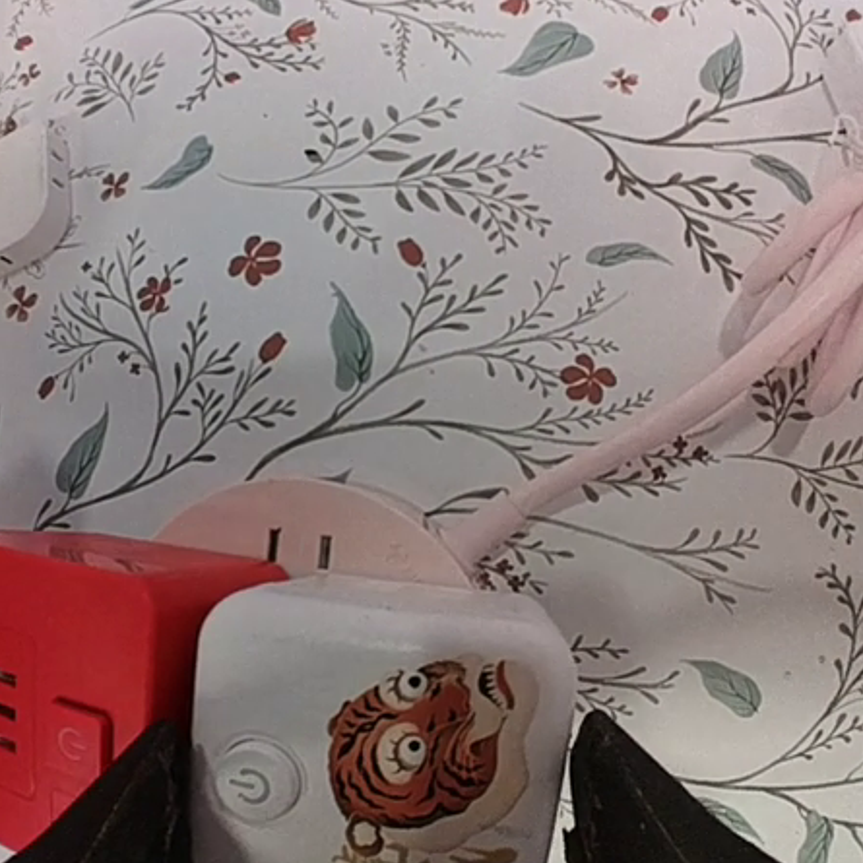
How far is the red adapter at <59, 639> from the fingertips, broken down into sideways, up-down and forward-back? -> The displacement from the fingertips to the red adapter at <59, 639> in the end-effector frame is 5.1 cm left, 1.4 cm up and 0.9 cm forward.
